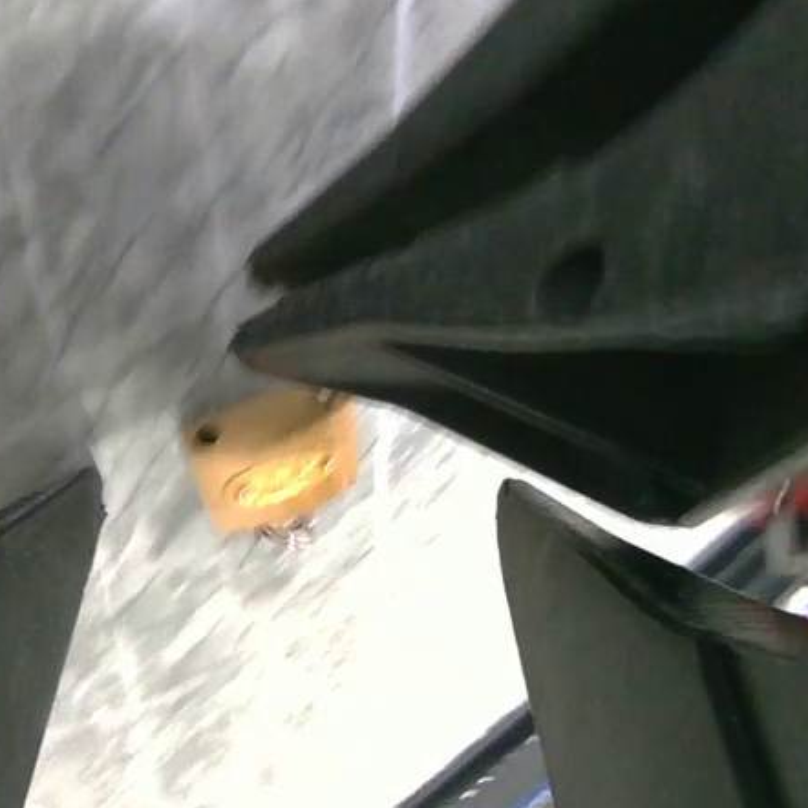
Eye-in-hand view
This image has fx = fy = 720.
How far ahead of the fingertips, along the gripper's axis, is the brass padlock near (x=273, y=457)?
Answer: 12 mm.
